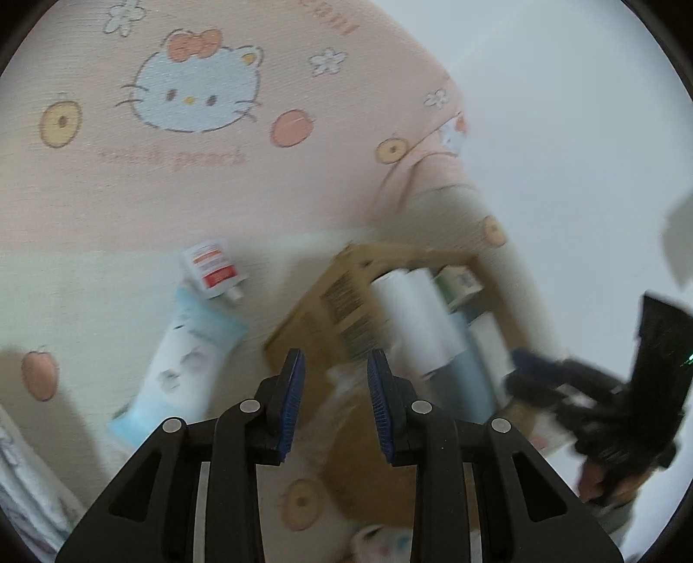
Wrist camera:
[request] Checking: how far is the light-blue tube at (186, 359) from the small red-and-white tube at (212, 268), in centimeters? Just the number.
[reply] 12.9
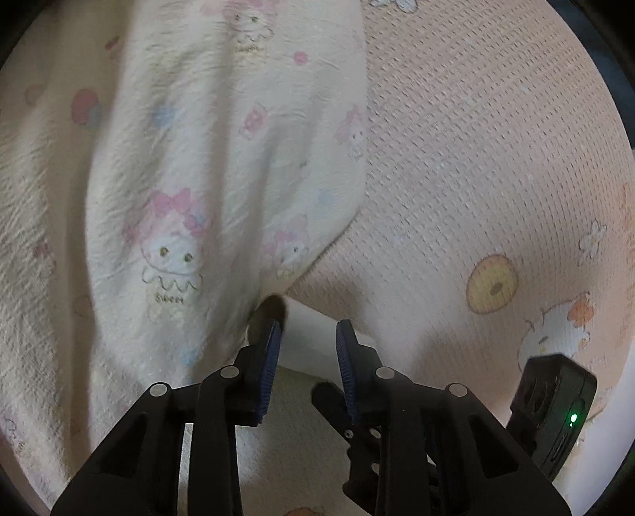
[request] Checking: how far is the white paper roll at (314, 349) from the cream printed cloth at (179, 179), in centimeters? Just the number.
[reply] 11.3
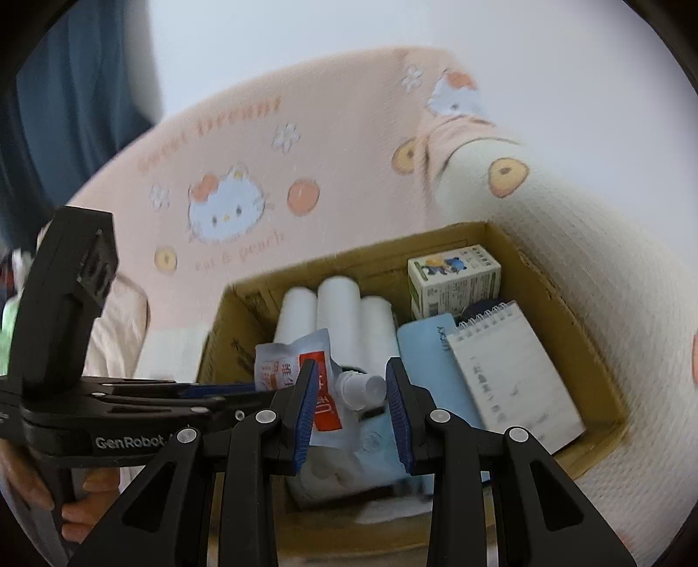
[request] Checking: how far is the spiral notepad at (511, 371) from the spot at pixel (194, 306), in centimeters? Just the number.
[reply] 58.6
